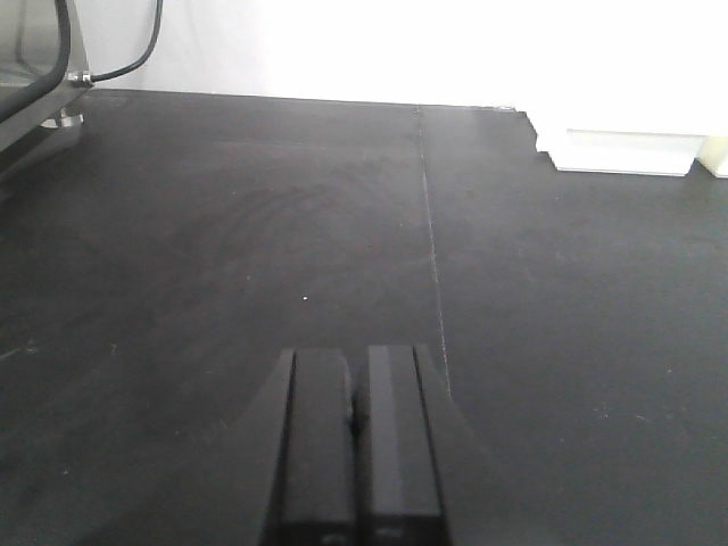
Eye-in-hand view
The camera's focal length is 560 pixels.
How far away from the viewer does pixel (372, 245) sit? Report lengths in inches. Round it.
18

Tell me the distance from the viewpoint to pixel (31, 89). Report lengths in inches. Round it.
23

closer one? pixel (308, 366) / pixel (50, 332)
pixel (308, 366)

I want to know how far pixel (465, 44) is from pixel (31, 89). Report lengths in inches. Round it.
20

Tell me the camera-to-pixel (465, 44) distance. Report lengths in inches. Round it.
29

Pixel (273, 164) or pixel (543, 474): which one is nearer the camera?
pixel (543, 474)

